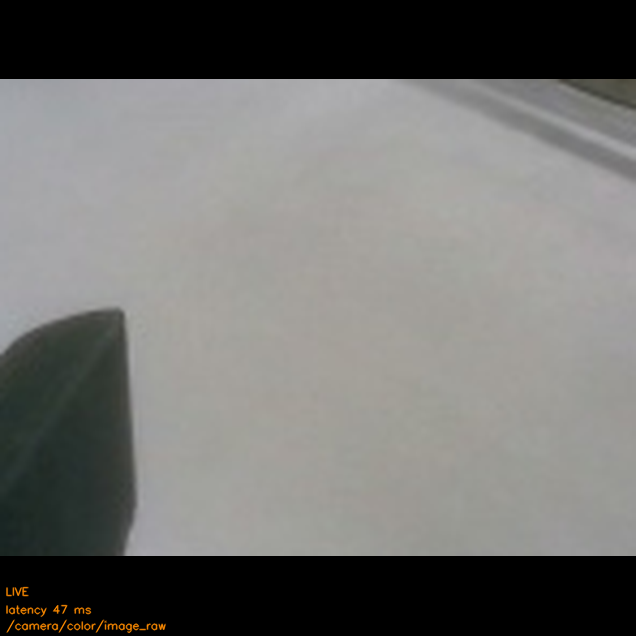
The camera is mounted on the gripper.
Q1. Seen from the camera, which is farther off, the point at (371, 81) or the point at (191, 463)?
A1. The point at (371, 81)

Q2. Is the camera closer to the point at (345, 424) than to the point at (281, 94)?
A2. Yes

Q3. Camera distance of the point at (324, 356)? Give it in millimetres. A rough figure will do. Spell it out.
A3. Two hundred thirty-one millimetres

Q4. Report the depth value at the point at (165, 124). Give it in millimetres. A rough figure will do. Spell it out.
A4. Three hundred eleven millimetres

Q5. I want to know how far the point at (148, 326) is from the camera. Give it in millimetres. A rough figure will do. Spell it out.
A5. Two hundred fifty millimetres

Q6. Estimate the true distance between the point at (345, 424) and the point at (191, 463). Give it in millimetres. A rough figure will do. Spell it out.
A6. Thirty-seven millimetres

